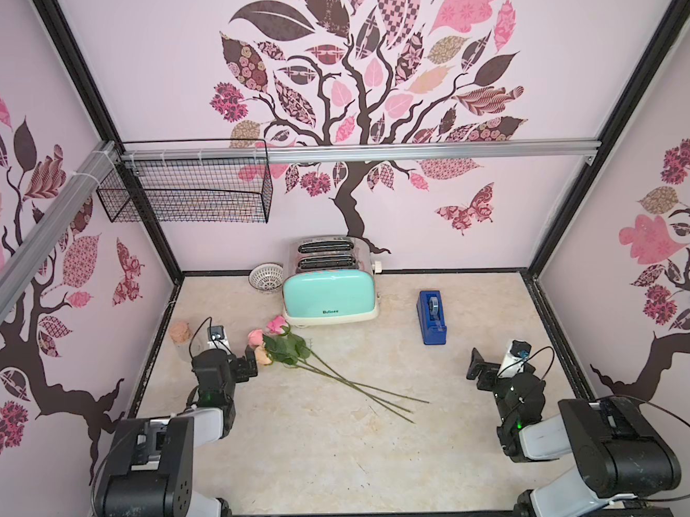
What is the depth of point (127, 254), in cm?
100.1
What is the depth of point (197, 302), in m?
1.17
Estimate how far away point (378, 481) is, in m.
0.83
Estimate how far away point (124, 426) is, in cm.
48.7
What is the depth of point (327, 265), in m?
1.02
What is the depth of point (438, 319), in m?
1.04
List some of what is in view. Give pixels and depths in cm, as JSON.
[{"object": "patterned ceramic bowl", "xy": [265, 276], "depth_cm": 119.3}, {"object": "glass jar with pink lid", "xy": [179, 329], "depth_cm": 95.2}]
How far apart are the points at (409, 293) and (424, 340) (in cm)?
18.5
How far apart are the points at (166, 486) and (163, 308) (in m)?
0.86
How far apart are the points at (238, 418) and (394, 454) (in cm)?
38.5
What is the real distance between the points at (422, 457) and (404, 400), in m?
0.14
